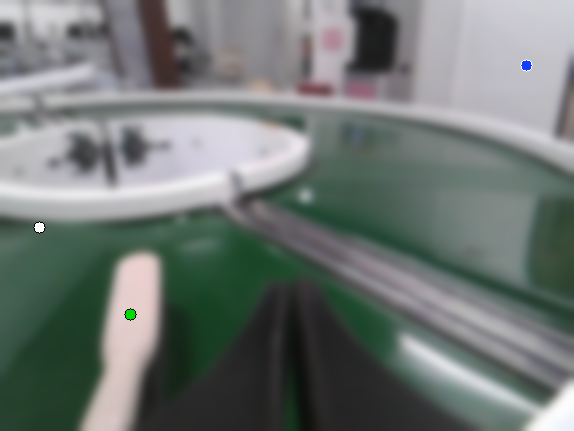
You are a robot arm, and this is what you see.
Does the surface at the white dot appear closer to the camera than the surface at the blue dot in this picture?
Yes
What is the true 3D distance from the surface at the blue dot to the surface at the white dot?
344.1 cm
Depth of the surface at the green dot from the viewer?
32.2 cm
